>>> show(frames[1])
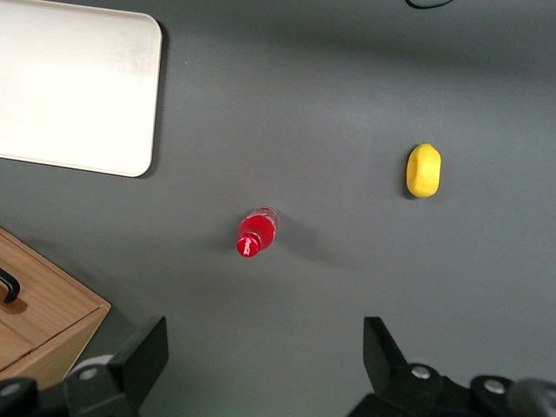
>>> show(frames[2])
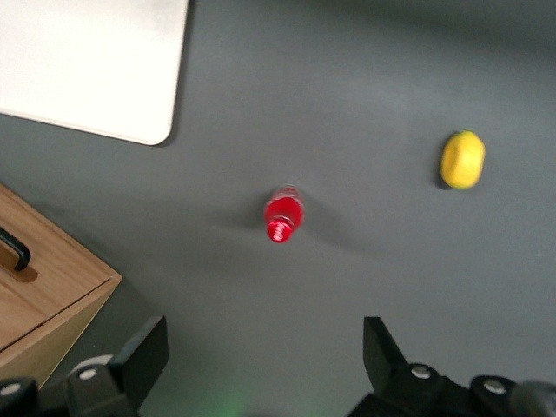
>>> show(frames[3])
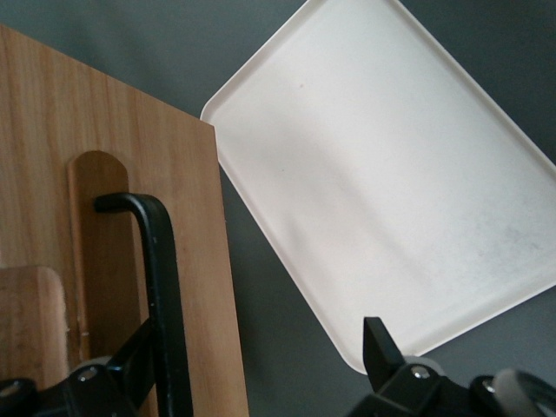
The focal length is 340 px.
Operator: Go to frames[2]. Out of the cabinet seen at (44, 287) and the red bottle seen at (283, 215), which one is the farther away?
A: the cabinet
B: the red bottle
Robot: A
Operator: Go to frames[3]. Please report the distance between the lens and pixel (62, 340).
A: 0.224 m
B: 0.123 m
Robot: B
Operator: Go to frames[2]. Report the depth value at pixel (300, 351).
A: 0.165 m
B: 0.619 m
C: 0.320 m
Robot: B
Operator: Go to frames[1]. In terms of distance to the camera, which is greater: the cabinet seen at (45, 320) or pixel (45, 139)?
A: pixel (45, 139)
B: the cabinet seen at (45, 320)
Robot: A
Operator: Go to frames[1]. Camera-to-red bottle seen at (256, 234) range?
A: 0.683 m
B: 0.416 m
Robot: B
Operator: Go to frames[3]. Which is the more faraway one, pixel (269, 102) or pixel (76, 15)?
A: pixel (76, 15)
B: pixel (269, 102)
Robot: A
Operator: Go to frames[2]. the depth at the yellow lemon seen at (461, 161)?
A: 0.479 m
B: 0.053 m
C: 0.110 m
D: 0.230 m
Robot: A
